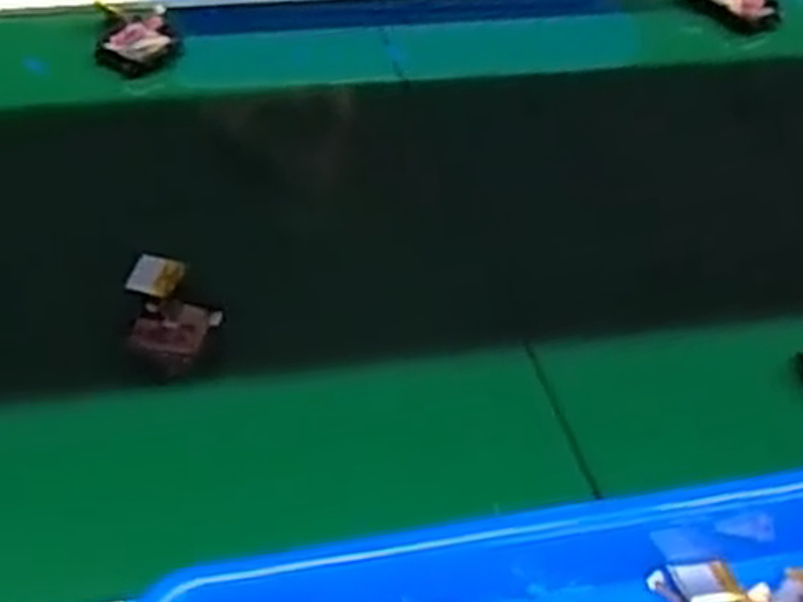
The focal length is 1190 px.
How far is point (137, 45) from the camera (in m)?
0.675
